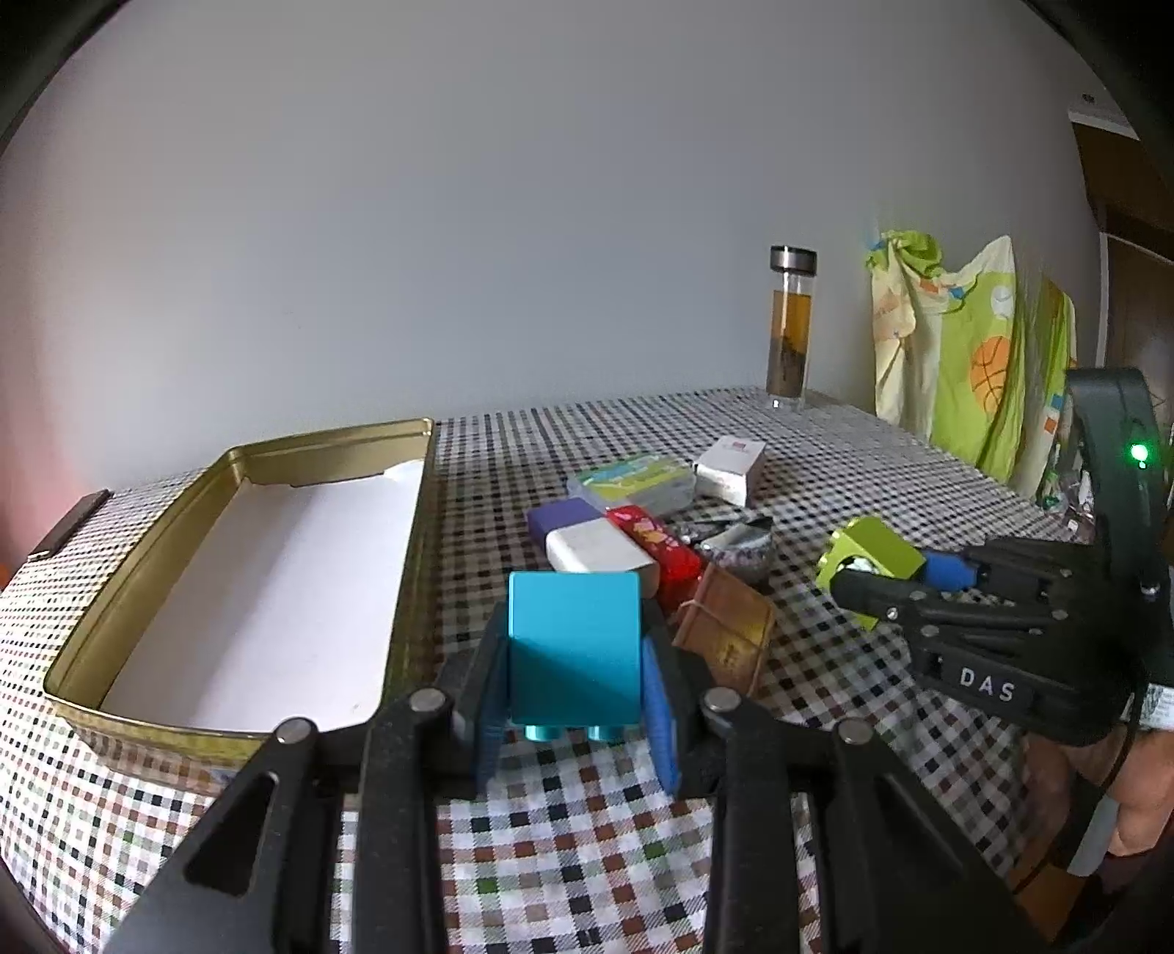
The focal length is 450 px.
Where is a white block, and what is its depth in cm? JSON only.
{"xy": [580, 548], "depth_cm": 20.7}
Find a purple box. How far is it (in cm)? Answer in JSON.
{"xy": [552, 511], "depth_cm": 27.3}
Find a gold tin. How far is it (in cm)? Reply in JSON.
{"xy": [275, 461], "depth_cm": 33.2}
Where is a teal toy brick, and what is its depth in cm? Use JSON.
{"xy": [572, 624], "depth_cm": 10.1}
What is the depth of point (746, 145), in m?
0.45
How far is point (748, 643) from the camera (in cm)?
17.1
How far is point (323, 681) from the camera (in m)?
0.17
